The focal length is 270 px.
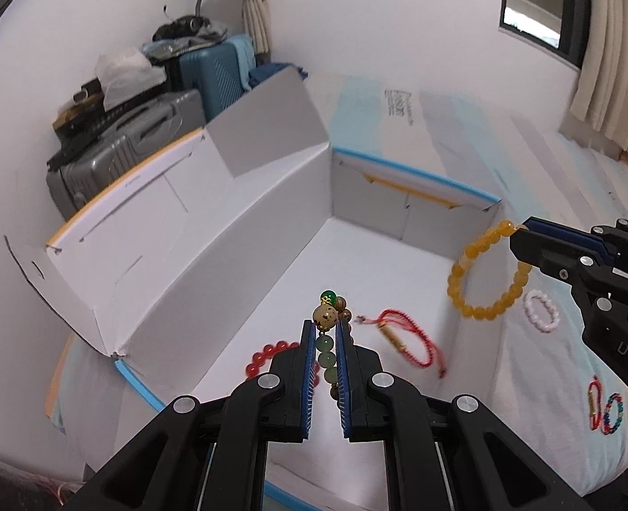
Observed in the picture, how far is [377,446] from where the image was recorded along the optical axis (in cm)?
20.0

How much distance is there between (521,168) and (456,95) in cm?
53.1

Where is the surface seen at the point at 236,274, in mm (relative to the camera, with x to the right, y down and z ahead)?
(-75, 18, 256)

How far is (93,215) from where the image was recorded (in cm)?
29.1

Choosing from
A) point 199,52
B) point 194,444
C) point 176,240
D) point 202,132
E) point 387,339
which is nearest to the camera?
point 194,444

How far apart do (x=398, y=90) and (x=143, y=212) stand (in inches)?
38.04

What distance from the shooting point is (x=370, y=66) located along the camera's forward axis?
35.84 inches

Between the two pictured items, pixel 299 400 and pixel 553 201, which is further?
pixel 553 201

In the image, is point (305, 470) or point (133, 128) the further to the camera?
point (133, 128)

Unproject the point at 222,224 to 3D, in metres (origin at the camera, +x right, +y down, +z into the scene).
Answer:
(-0.080, -0.027, 0.228)

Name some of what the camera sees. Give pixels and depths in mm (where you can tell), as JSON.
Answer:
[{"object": "open white box", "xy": [247, 257], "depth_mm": 265}, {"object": "suitcases", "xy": [119, 155], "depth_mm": 415}, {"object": "bed", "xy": [548, 160], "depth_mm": 667}, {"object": "window", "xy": [535, 13]}]

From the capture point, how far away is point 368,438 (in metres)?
0.062

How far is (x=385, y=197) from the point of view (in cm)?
34.3

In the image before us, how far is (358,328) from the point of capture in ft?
0.939

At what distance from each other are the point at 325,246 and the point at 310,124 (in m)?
0.167

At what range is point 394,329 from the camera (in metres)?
0.282

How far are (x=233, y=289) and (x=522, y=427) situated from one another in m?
0.352

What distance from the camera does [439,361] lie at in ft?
0.830
